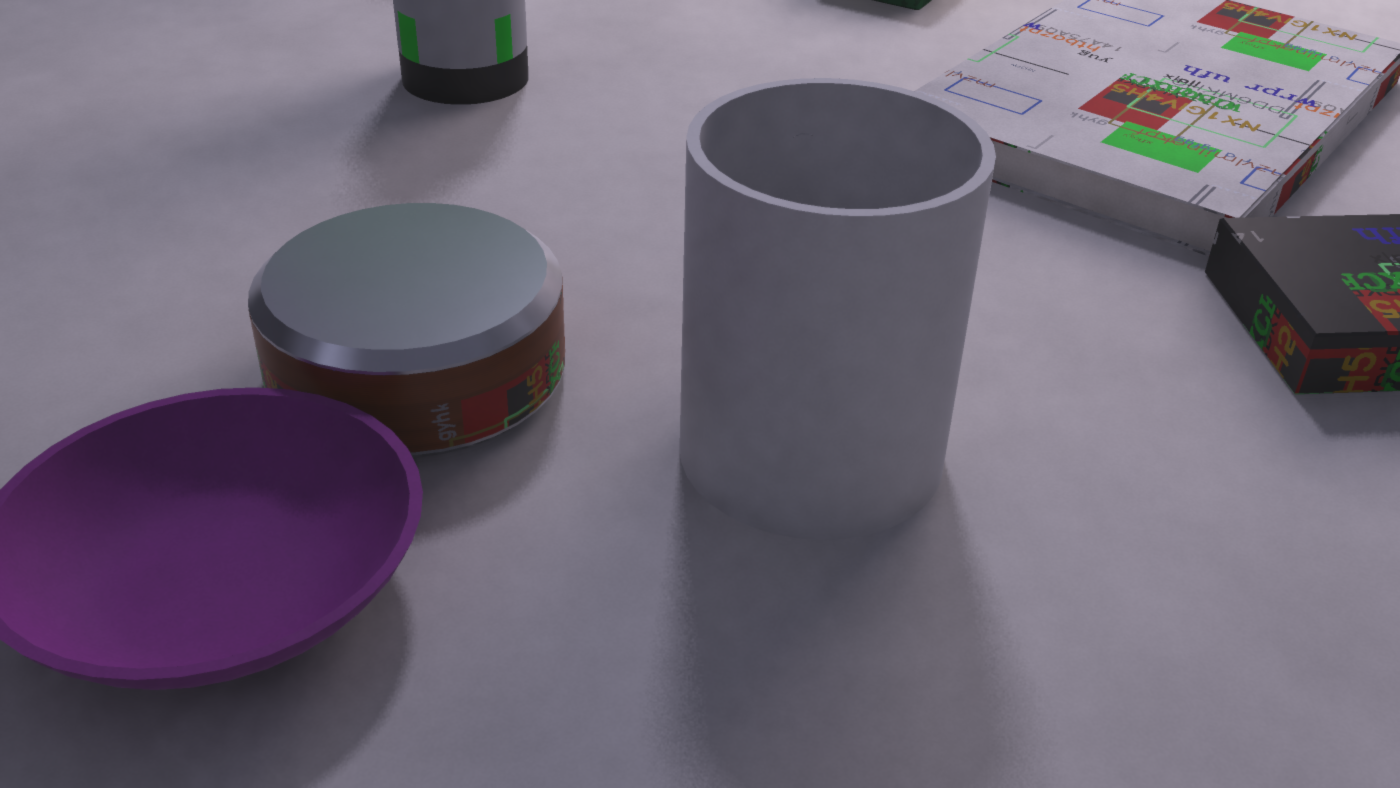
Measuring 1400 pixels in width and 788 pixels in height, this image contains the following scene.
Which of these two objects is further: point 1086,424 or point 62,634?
point 1086,424

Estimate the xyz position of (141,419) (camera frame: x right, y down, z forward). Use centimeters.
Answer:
(-13.9, 0.6, 34.4)

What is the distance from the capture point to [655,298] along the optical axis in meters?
0.43

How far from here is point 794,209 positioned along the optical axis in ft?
0.96

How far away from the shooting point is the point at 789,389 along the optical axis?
0.32m

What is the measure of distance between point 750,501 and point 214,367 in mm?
166

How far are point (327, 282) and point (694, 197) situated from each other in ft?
0.38

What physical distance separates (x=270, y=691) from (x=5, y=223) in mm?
245

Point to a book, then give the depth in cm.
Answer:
(1168,108), 52.0 cm

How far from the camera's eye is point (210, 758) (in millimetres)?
287

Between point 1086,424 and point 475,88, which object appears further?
point 475,88

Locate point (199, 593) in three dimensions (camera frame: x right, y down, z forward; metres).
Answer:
(-0.116, 0.046, 0.320)

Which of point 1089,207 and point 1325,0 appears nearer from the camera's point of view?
point 1089,207

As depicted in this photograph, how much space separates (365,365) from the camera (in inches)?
13.64

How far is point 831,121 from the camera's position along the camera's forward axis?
35.3cm

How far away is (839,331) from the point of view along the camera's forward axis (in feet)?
1.01

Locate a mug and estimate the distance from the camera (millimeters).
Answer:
(826, 300), 304 millimeters

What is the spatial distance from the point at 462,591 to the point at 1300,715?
19.2 cm

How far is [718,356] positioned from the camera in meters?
0.33
